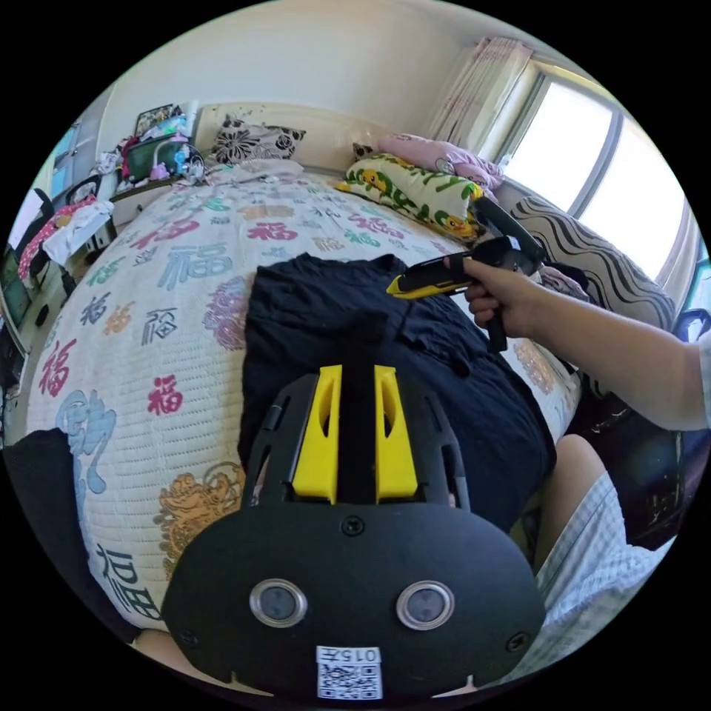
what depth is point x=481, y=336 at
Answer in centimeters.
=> 41.1 cm
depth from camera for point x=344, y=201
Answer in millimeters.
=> 845 mm
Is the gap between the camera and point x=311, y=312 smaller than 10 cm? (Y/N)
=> N
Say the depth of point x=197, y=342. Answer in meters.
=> 0.235 m
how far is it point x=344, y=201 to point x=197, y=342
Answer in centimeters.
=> 99.8 cm
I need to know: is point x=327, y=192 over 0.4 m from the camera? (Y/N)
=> Y
